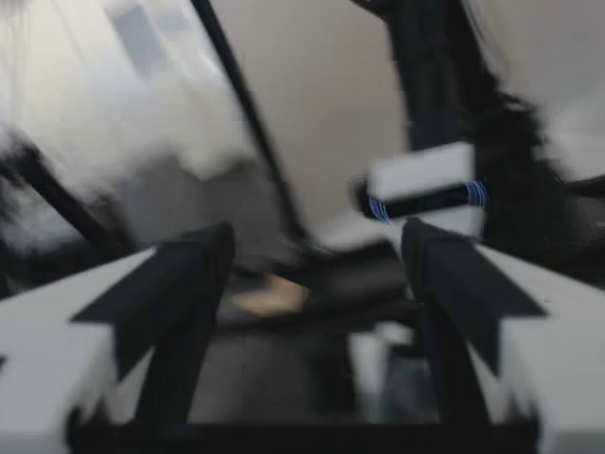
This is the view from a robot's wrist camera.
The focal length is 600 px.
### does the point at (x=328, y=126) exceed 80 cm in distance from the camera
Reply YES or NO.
YES.

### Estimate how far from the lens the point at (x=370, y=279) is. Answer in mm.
821 mm.

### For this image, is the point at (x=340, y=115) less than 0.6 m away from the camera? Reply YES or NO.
NO.

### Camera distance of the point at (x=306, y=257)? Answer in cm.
96.4 cm.

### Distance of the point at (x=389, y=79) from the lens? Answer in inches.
37.3 in.

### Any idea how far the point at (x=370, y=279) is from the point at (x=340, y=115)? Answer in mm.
305 mm.

